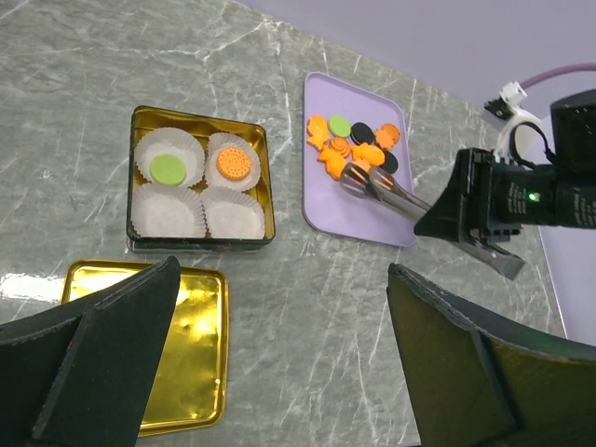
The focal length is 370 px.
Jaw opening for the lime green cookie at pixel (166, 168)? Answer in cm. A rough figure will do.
Around 4 centimeters across.
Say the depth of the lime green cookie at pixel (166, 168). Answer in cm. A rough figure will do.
46 centimeters from the camera.
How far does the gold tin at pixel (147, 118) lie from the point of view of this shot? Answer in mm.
448 millimeters, roughly.
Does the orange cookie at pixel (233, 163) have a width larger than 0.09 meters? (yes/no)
no
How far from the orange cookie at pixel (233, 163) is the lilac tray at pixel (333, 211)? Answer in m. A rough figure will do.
0.17 meters or so.
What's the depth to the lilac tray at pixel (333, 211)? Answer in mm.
The lilac tray at pixel (333, 211) sits about 576 millimeters away.
